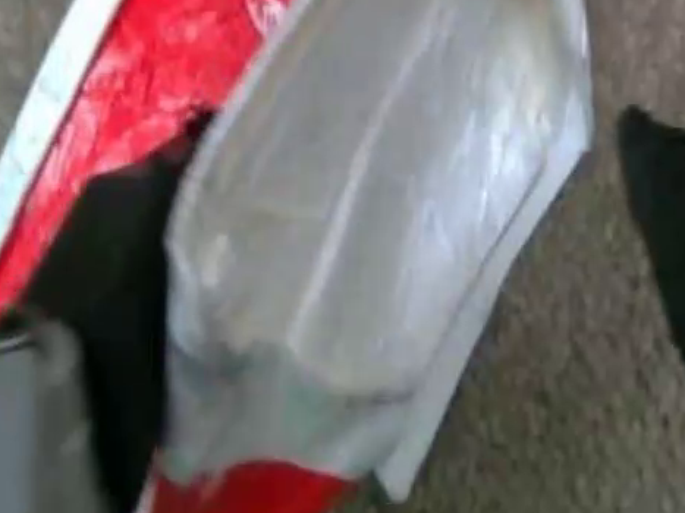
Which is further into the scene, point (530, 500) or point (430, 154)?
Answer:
point (530, 500)
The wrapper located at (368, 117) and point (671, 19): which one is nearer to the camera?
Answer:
the wrapper located at (368, 117)
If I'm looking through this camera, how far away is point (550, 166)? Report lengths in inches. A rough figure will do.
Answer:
5 inches
